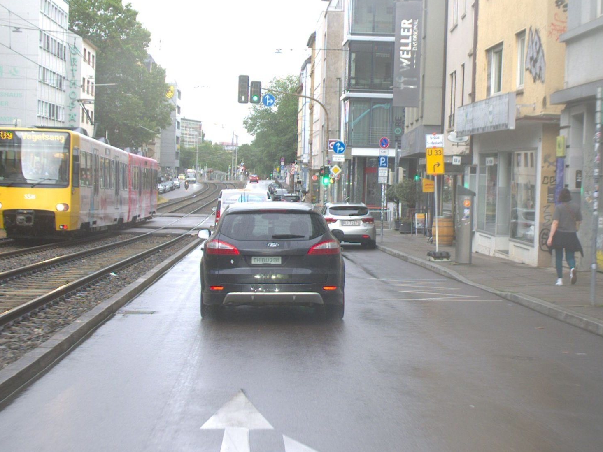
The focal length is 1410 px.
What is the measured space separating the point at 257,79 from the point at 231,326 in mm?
48066

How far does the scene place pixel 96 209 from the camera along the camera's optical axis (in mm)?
44159

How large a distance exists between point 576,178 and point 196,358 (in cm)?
1577

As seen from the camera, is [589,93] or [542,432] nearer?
[542,432]

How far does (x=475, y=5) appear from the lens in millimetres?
45181

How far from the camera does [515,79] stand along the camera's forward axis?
35.5 meters

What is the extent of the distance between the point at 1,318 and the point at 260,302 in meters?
3.69

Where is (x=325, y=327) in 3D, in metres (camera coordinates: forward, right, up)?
(16.47, 0.28, -1.18)

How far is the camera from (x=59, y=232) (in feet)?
146

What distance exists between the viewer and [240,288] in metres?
16.5

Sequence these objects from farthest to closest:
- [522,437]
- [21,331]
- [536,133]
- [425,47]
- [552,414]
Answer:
[425,47] → [536,133] → [21,331] → [552,414] → [522,437]

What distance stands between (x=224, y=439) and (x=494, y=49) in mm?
31461

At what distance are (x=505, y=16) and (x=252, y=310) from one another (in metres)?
22.5

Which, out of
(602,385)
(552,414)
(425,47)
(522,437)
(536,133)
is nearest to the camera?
(522,437)

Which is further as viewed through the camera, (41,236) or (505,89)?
(41,236)

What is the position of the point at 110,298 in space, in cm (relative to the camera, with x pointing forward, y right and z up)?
(2104, -285, -108)

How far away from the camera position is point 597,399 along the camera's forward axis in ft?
37.1

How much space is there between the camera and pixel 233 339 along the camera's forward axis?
1571cm

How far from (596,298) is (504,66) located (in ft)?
58.8

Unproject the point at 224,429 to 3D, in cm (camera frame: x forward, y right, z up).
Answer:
(953, -52, -137)

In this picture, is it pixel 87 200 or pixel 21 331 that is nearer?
pixel 21 331

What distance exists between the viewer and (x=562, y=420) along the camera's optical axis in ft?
33.6

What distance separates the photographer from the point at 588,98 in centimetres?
2612
